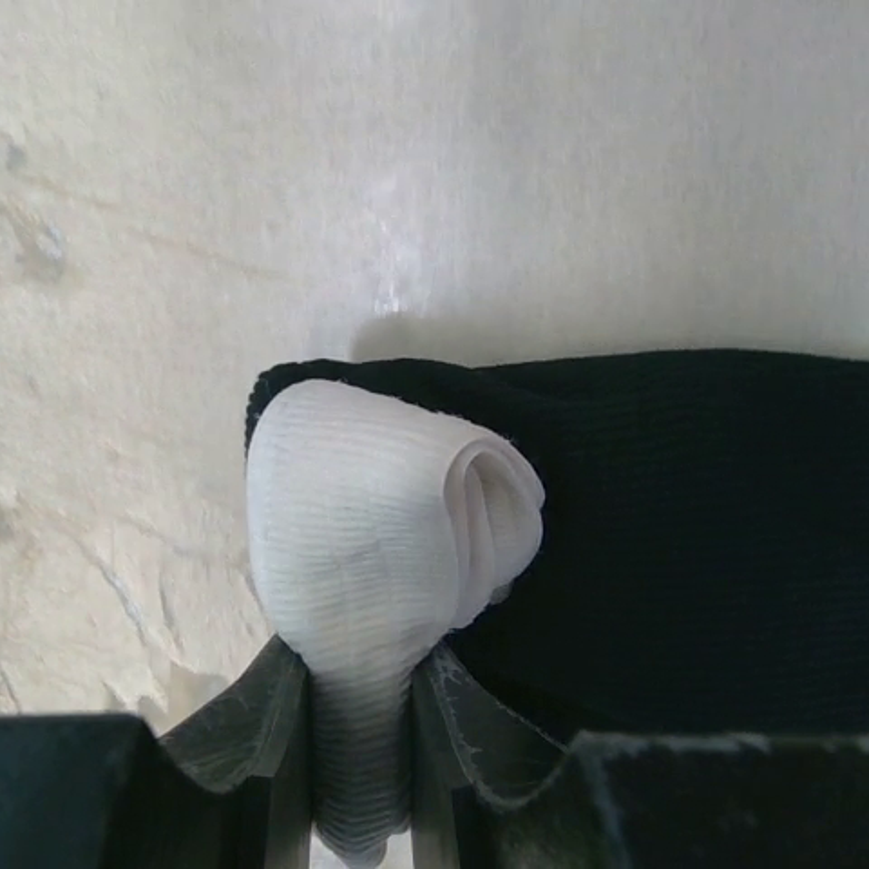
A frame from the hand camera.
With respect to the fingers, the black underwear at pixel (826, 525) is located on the right.
